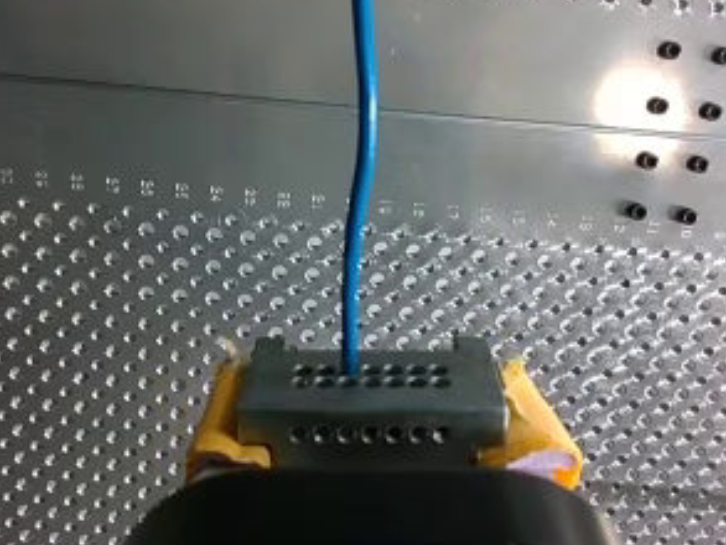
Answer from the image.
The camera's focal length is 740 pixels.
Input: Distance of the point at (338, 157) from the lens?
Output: 43.2cm from the camera.
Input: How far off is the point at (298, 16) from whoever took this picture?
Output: Estimated at 40.9cm.
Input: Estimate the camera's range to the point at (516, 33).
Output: About 41.3cm.
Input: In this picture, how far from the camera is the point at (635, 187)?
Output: It's about 43.9cm away.
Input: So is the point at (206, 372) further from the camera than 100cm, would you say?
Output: No
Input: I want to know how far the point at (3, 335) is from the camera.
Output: I'd say 46.1cm.
